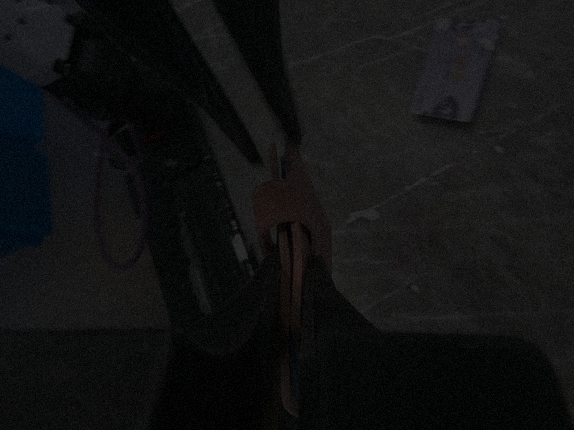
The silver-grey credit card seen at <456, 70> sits 344 millimetres from the camera.
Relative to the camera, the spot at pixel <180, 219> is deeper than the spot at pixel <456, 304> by 143 millimetres.
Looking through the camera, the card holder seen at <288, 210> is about 139 millimetres away.
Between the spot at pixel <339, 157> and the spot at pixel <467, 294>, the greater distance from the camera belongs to the spot at pixel <339, 157>.
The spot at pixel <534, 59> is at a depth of 328 millimetres.
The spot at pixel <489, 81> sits 341 millimetres from the camera.
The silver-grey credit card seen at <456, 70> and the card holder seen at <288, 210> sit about 288 millimetres from each other.
